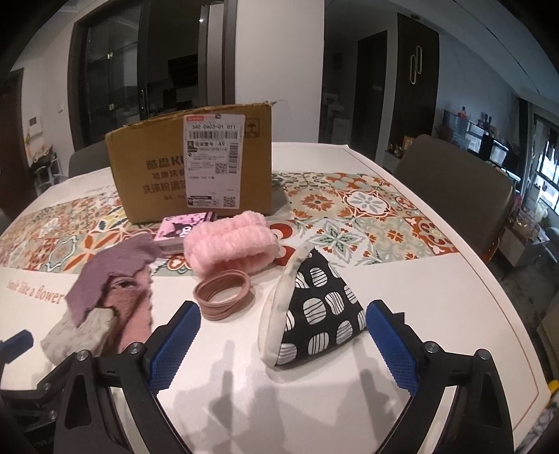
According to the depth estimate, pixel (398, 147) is 205 centimeters from the camera.
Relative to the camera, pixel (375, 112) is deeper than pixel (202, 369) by 224 centimeters.
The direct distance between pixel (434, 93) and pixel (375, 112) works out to 93 centimeters.
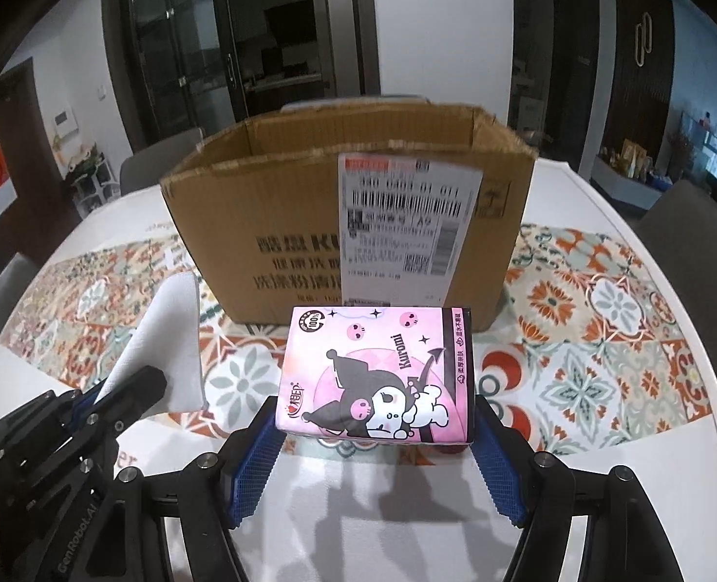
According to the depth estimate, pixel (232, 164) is 15 centimeters from the camera.
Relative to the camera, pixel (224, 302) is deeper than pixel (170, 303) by 11 centimeters.
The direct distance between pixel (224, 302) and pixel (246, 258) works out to 6 centimeters.
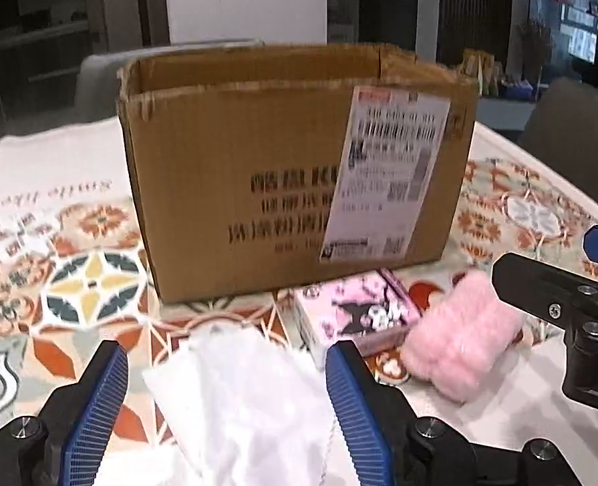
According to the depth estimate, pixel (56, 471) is 6 centimeters from the camera.
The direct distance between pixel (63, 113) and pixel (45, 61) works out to 49 centimeters.
